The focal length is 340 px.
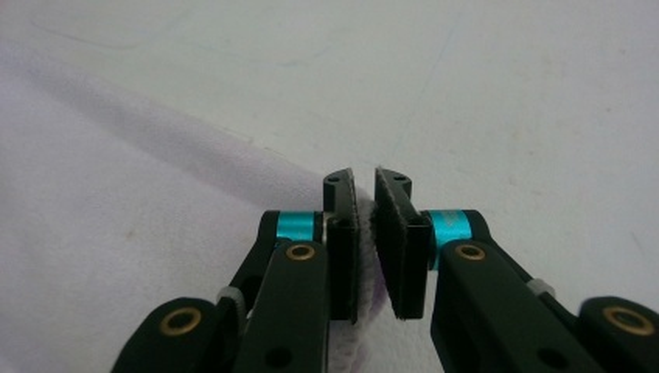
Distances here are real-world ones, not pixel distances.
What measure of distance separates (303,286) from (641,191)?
17.5 cm

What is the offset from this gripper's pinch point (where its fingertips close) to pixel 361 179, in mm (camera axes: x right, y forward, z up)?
(7, 56, 12)

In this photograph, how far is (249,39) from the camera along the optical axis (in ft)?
0.80

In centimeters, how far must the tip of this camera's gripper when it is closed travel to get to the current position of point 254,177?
7.9

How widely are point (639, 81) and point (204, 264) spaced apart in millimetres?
253

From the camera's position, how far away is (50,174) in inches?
7.44

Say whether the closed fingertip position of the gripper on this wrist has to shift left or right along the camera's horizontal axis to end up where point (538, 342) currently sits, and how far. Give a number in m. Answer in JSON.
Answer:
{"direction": "right", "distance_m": 0.022}

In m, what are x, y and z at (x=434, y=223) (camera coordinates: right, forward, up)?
(0.025, 0.081, -0.009)

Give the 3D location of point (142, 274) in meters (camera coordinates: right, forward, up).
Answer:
(-0.084, 0.151, -0.039)

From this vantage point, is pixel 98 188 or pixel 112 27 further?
pixel 112 27

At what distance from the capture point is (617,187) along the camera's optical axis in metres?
0.15

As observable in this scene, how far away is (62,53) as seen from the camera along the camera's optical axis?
0.842ft

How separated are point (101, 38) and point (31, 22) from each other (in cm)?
8.4

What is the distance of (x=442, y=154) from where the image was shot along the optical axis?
0.566 ft

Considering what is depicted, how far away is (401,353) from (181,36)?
25.9 cm

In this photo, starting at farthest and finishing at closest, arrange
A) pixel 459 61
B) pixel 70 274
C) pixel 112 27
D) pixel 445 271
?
pixel 112 27 > pixel 459 61 > pixel 70 274 > pixel 445 271

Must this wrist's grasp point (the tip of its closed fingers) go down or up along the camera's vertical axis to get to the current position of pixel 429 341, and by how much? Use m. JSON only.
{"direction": "down", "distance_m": 0.050}

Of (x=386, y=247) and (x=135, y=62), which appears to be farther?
(x=135, y=62)

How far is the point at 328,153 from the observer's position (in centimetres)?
17.9

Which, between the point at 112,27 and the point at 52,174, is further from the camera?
the point at 112,27

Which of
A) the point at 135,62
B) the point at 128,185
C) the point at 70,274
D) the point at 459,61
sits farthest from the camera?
the point at 135,62

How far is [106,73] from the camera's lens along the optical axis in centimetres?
23.7

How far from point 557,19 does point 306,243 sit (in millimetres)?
253

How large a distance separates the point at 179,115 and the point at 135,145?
0.099 ft

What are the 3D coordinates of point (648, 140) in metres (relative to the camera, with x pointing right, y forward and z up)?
(0.160, 0.168, 0.023)

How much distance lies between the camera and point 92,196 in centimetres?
17.8

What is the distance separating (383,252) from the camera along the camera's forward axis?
90mm
